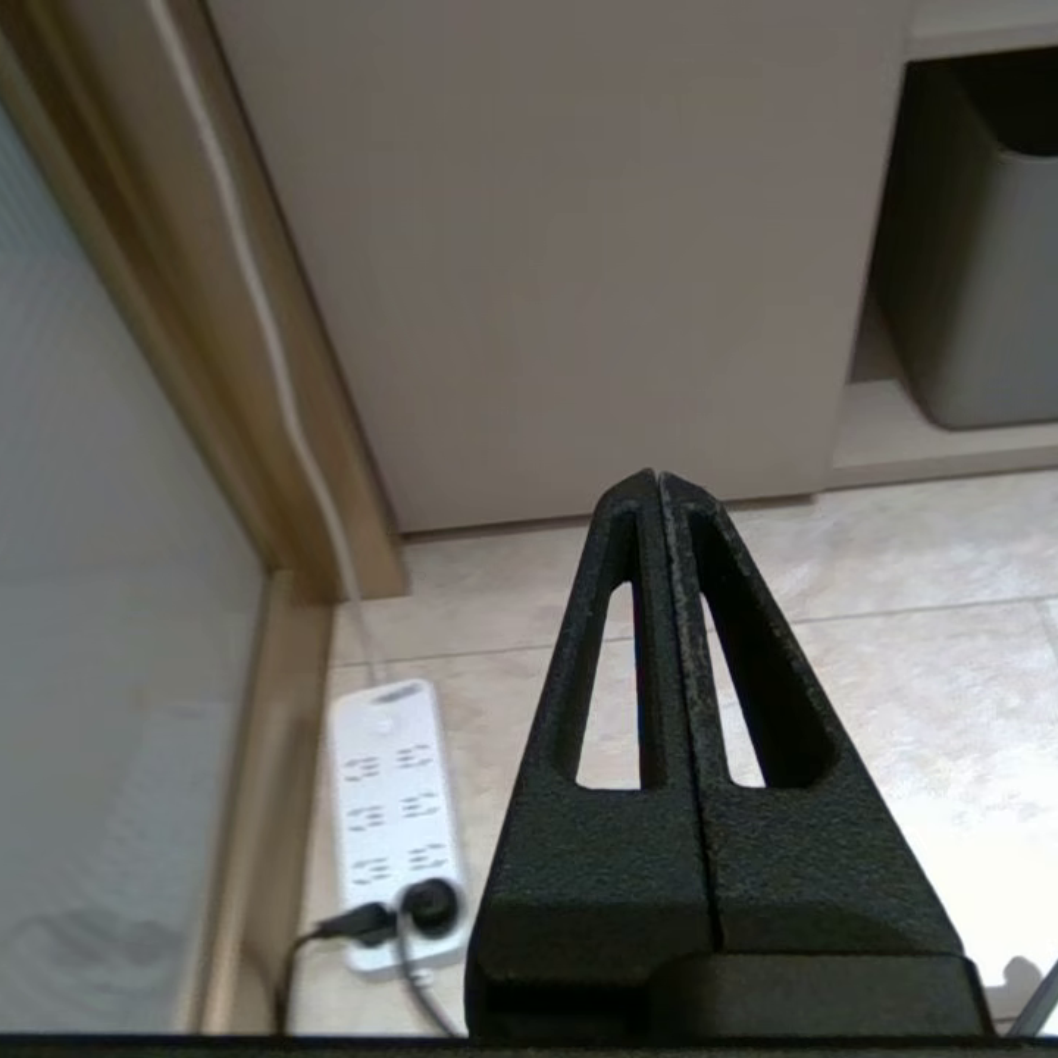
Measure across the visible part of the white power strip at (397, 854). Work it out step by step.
True span ≈ 22.9 cm
Opposite edges: (369, 688), (416, 963)
Span in pixels = √((416 - 369)² + (963 - 688)²) = 279 px
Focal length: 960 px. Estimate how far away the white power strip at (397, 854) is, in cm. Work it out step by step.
Distance from the camera = focal length · true span / span in pixels = 960 · 22.9 / 279 = 78.8 cm
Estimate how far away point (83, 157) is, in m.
0.519
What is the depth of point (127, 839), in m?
0.532
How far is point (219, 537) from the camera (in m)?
0.707
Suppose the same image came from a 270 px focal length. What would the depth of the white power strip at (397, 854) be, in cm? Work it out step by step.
Distance from the camera = focal length · true span / span in pixels = 270 · 22.9 / 279 = 22.2 cm
